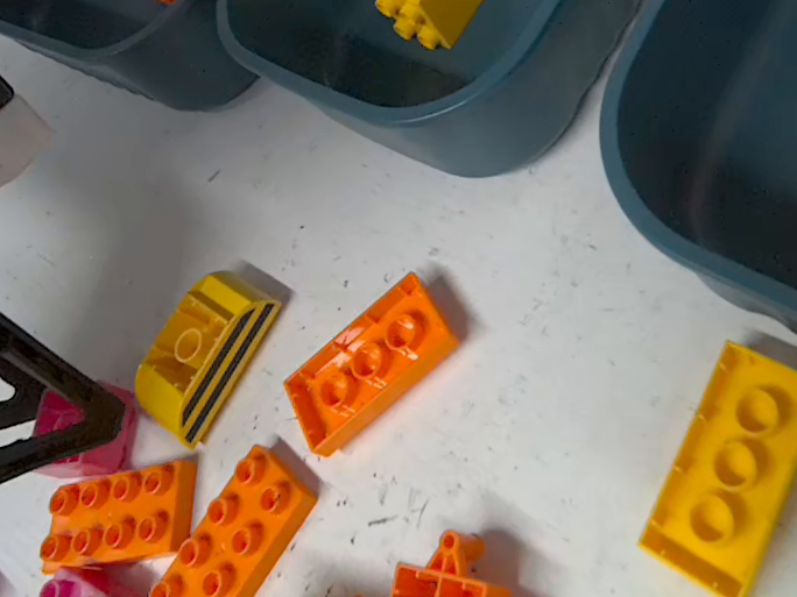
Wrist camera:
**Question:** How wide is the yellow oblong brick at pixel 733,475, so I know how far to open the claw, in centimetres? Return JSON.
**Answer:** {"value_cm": 3.3}

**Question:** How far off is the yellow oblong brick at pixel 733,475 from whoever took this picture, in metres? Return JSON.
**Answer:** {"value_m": 0.229}

